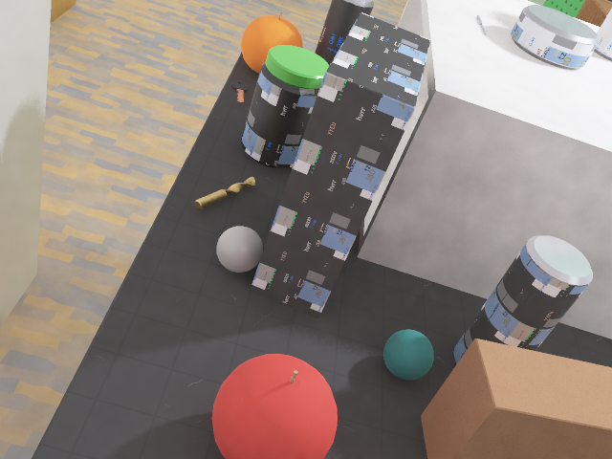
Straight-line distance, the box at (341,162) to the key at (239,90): 15 inches.
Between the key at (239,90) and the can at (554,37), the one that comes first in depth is the can.
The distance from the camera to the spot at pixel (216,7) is 105 inches.
